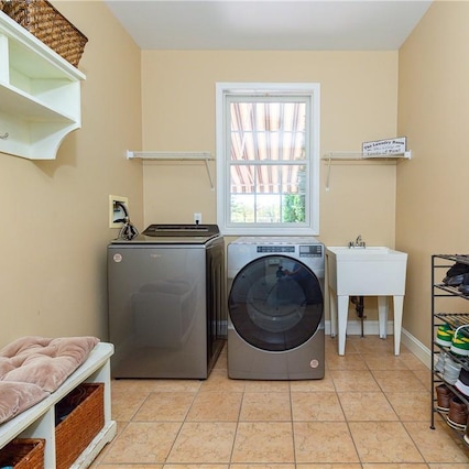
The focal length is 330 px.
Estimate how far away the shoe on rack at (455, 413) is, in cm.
140.8
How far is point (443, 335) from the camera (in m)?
1.531
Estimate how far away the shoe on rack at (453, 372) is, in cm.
145.7
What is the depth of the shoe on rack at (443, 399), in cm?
154.0
